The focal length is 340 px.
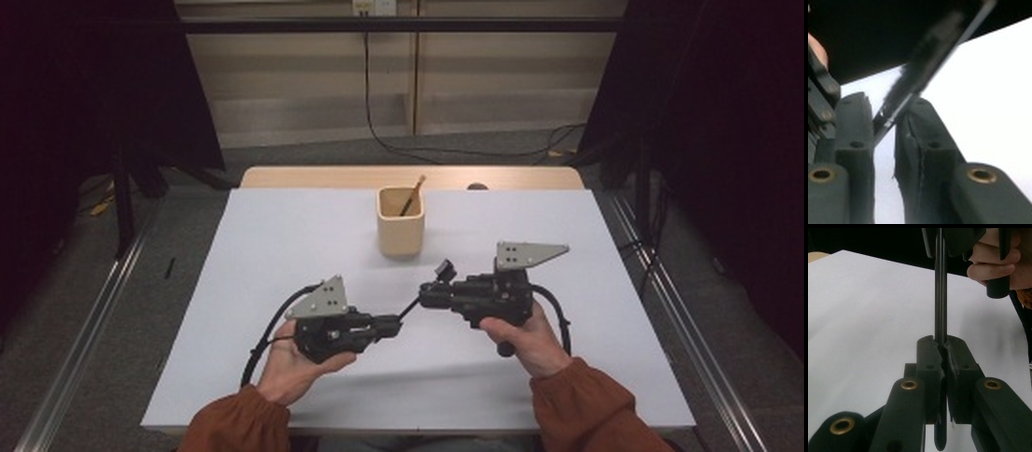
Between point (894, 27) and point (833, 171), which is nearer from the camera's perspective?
point (833, 171)

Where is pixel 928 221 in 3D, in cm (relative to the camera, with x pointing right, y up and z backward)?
(0.2, -2.6, -8.4)

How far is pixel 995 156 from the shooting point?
0.333 m

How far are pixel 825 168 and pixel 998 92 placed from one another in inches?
14.55

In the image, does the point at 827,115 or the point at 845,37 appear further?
the point at 845,37

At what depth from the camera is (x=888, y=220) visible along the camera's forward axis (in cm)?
28.7

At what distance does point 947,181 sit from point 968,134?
28.8 centimetres

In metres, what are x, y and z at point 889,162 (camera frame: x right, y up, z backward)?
(-0.032, -0.052, -0.349)

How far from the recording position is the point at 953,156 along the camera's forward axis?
8.0 centimetres

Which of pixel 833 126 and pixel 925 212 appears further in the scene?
pixel 833 126

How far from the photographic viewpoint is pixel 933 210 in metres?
0.083

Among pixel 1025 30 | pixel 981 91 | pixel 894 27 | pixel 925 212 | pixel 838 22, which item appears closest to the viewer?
pixel 925 212

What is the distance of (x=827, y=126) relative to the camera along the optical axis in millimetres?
186

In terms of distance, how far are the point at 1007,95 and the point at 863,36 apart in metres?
0.494

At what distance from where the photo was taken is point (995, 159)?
329 millimetres

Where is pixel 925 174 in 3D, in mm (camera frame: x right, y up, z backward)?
(1, -14, -80)

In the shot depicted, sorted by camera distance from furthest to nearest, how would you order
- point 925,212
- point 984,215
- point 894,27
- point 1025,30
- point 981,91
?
point 894,27 → point 1025,30 → point 981,91 → point 925,212 → point 984,215

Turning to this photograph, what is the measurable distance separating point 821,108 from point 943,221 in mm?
130

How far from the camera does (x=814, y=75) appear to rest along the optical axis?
205 millimetres

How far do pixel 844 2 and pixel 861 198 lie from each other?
0.760 m

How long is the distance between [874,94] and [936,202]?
1.321 ft

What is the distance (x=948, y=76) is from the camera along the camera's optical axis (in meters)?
0.480

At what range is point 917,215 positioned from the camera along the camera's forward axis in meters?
0.084
